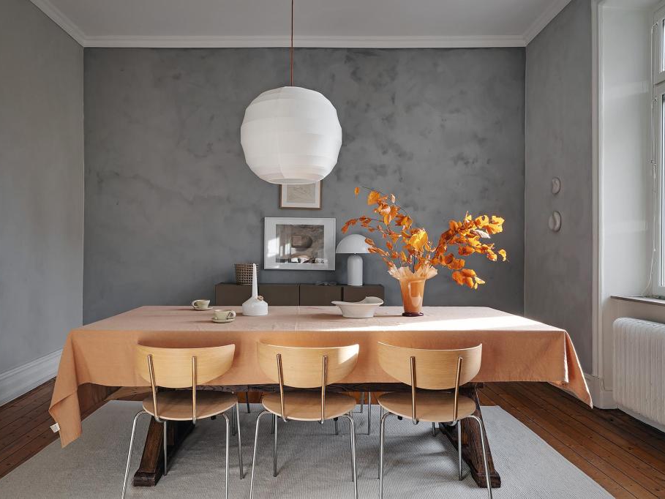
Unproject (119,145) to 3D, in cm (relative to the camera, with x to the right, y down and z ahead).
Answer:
(-227, -110, 492)

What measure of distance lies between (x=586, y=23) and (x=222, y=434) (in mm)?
4221

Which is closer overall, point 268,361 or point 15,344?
point 268,361

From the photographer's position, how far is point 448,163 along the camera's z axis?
16.5 ft

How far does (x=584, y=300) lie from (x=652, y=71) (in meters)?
1.80

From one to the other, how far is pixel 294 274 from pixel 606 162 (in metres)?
2.99

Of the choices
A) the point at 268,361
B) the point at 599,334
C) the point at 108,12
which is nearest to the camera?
the point at 268,361

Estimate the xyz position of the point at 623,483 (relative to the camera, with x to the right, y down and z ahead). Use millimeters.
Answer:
(1528, 1229, 2506)

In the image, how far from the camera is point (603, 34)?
3.65 m

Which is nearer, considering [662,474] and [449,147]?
[662,474]

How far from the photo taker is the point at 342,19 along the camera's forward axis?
4548mm

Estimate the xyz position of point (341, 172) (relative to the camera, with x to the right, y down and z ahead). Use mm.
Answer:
(91, -823, 4994)

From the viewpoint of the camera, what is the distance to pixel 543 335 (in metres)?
2.45

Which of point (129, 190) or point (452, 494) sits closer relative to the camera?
point (452, 494)

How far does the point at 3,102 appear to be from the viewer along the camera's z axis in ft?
11.9

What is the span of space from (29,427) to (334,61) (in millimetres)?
4261

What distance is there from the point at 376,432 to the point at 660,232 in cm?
252

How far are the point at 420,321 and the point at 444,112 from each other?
120 inches

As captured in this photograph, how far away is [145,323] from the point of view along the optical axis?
8.46 ft

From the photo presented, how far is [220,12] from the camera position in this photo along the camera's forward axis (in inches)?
172

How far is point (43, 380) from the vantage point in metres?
4.16

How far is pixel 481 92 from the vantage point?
5.03 m

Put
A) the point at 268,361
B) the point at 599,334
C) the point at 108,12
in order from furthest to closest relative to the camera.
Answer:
1. the point at 108,12
2. the point at 599,334
3. the point at 268,361
